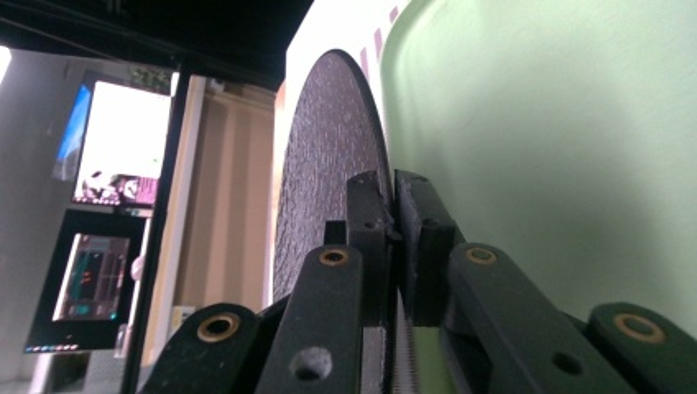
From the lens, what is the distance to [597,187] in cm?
13.1

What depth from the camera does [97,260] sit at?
1.564m

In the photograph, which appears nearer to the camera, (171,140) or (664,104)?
(664,104)

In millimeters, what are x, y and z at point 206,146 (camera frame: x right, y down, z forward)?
(-619, -220, 1551)

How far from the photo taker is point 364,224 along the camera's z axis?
0.278ft

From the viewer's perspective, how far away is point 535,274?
0.483 feet

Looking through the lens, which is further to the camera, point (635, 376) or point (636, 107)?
point (636, 107)

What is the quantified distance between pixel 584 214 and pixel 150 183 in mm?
1880

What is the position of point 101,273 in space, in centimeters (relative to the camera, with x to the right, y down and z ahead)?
(-108.9, 33.5, 155.8)

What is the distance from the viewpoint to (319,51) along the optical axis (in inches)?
16.37

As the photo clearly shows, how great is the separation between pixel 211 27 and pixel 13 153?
1.077m

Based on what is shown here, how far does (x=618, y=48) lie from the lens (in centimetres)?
13.2

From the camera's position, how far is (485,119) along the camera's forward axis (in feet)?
0.600

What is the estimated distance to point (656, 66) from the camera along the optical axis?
121 millimetres

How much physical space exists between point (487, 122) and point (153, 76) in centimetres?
205.0

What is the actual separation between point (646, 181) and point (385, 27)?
231 mm

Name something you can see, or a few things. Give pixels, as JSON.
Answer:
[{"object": "plate", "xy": [324, 164]}]

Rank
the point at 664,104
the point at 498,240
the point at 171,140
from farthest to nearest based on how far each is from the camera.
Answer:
the point at 171,140
the point at 498,240
the point at 664,104
